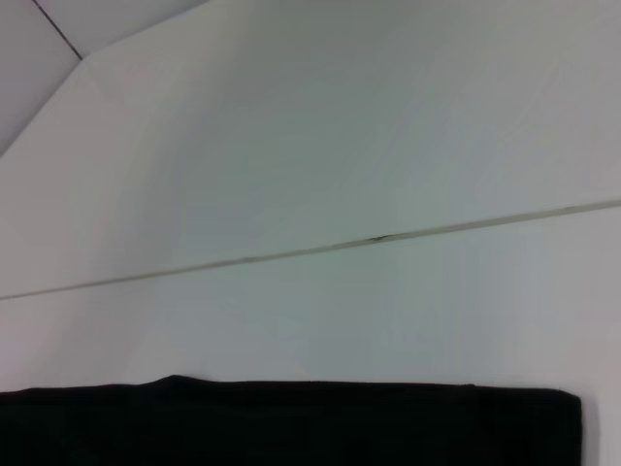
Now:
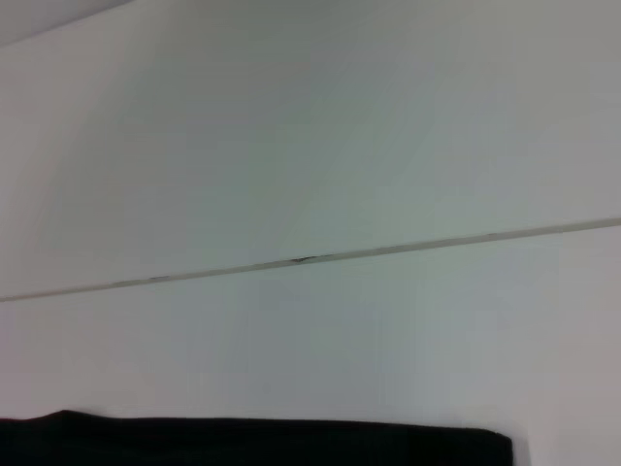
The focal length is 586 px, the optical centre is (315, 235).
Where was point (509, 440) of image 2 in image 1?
[578, 398]
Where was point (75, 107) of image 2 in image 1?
[166, 105]
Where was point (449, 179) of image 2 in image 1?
[522, 155]
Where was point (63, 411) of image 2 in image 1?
[173, 376]
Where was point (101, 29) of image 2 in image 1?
[185, 29]
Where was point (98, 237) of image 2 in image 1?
[194, 224]
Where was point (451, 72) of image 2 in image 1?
[524, 49]
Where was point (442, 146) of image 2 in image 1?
[515, 123]
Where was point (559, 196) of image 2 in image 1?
out of view
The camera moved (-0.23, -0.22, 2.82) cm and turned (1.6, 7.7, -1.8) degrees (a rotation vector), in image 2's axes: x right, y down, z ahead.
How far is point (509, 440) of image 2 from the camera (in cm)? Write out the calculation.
Same point in image 1: (578, 398)
Lens distortion: small
Corrected for the turn = (578, 398) rotated by (-1.6, -7.7, 1.8) degrees = (485, 414)
Disparity in y = 414 − 440 = -26 px
Pixels from centre = 414 − 235 = 179 px
Depth = (focal length × move down − pixels from centre × move ahead) ÷ disparity = (586 × (-0.22) − 179 × 2.82) ÷ (-26) = (-128.92 − 504.78) ÷ (-26) = -633.7 ÷ (-26) = 24.4 cm
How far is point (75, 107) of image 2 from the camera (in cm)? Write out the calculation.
Same point in image 1: (166, 105)
Lens distortion: small
Corrected for the turn = (166, 105) rotated by (-1.6, -7.7, 1.8) degrees = (84, 111)
Disparity in x = 84 − 75 = 9 px, too small to triangulate
Depth by eye ≈ 70.6 cm
